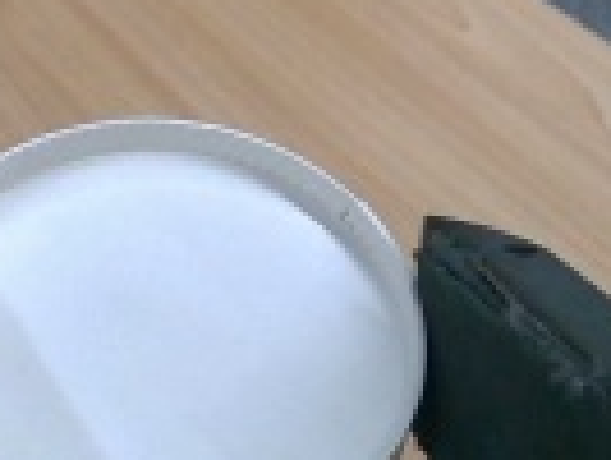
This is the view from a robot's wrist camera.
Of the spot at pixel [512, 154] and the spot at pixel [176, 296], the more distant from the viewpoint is the spot at pixel [512, 154].
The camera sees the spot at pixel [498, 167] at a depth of 390 millimeters.
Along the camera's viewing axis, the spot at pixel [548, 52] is 435 millimeters out.
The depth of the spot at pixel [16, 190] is 102 millimeters.
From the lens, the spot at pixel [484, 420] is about 91 millimeters away.
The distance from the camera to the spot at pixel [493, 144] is 397 millimeters.
